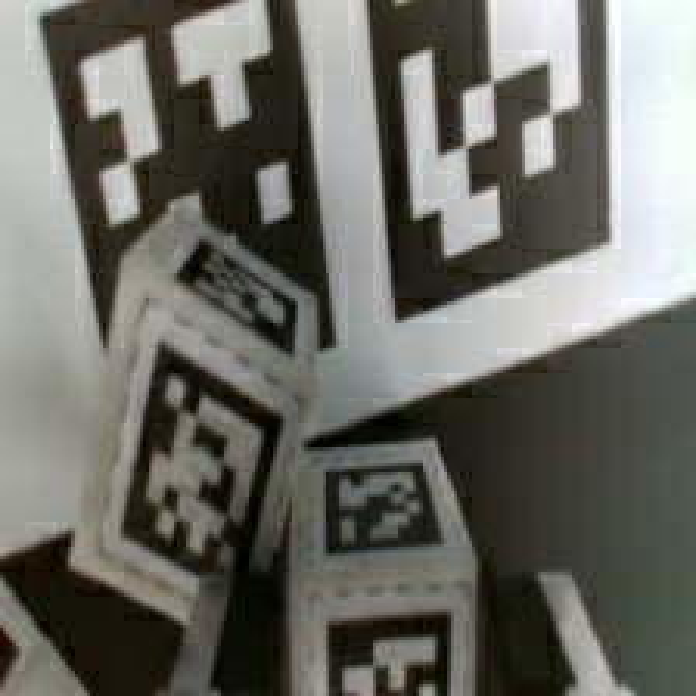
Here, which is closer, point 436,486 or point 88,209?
point 436,486

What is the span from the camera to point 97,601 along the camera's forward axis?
11.4 centimetres

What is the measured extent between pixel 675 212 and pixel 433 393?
0.057m

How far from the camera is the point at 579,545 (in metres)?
0.120

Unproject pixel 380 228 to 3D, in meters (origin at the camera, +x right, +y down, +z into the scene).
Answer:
(0.006, -0.014, 0.104)

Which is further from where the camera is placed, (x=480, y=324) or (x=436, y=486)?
(x=480, y=324)

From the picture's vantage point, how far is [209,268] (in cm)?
7.1

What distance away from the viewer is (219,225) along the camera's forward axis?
0.102m

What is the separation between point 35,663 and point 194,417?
6.5cm

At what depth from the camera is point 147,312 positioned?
0.242 feet

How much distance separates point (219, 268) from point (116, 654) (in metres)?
0.074

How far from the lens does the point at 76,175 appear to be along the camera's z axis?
0.323 feet

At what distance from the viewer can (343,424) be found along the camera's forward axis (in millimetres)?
111

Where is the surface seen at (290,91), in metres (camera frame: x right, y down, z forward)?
(-0.013, -0.028, 0.098)

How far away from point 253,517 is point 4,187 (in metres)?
0.065

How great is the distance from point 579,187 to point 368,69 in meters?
0.048

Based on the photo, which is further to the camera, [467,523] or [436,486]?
[467,523]

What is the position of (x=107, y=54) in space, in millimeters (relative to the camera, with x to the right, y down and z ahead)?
(-48, -31, 95)

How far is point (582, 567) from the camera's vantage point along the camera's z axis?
0.121 meters

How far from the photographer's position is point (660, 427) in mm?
116
